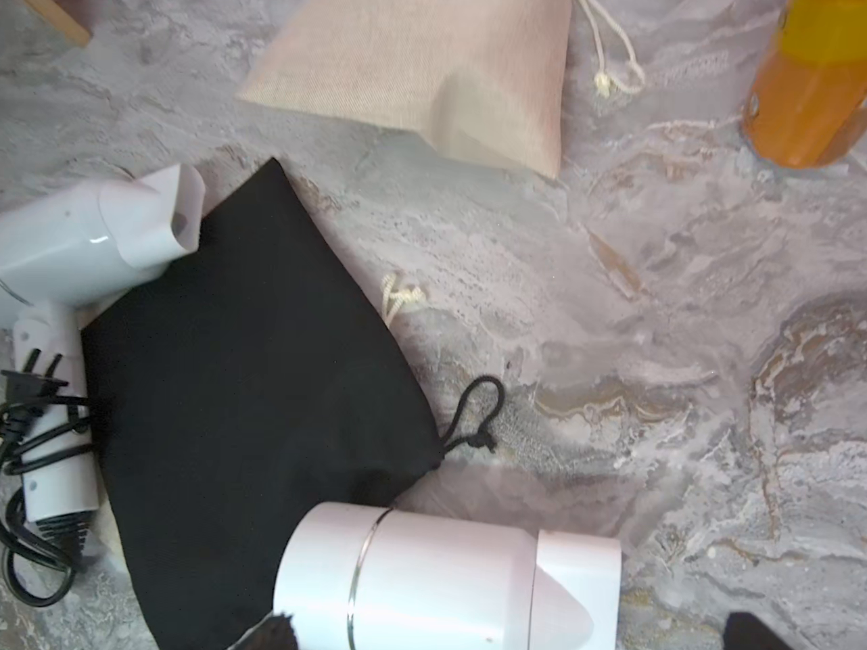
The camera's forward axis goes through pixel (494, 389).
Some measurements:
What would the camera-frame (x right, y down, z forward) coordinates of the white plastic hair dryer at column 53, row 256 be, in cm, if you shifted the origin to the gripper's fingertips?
(-28.1, -12.4, 18.8)

